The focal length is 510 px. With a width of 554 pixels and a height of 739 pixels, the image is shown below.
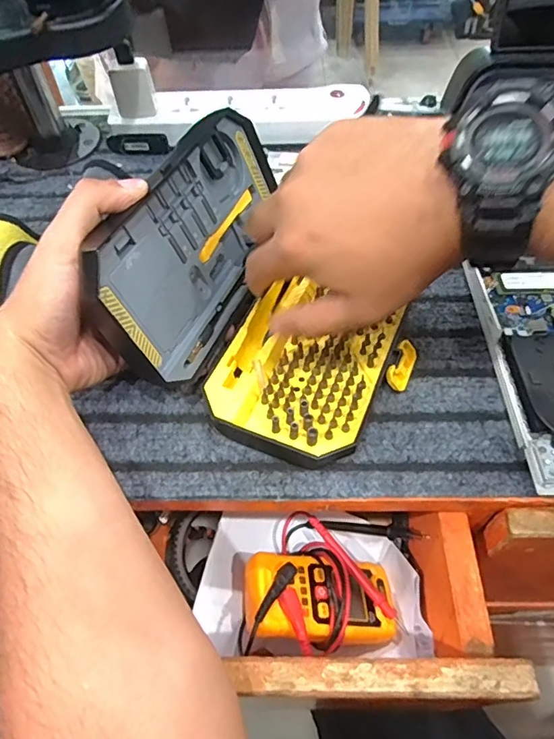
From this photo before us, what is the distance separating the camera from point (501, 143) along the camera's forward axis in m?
0.196

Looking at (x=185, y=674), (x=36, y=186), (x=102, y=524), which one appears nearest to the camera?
(x=185, y=674)

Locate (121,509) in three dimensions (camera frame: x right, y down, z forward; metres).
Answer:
(-0.079, 0.071, 0.259)

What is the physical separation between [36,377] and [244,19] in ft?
2.121

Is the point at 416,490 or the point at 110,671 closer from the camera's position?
the point at 110,671

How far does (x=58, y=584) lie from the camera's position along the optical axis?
21.8 cm

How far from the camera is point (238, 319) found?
0.362 m

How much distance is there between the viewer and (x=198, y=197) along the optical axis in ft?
1.085

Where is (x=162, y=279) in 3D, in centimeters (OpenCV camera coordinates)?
(-7.0, -5.5, 31.1)

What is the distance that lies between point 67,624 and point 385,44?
2728 mm

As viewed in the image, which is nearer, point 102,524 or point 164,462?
point 102,524

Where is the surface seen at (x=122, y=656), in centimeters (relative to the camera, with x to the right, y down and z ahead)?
(-6.3, 11.7, 20.7)

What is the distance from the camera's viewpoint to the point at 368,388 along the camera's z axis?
33.1cm

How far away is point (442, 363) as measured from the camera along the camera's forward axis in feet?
1.196

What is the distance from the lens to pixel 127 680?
0.664 ft

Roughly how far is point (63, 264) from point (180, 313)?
0.260 feet

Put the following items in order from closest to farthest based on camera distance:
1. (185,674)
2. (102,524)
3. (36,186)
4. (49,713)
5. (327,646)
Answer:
(49,713)
(185,674)
(102,524)
(327,646)
(36,186)

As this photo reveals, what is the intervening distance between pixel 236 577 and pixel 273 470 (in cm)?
12.2

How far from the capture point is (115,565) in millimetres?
232

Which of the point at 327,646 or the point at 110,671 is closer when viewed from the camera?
the point at 110,671

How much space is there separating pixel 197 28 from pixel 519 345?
1.988 feet

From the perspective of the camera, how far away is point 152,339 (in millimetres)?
307

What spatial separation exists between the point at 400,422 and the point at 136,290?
18.8cm
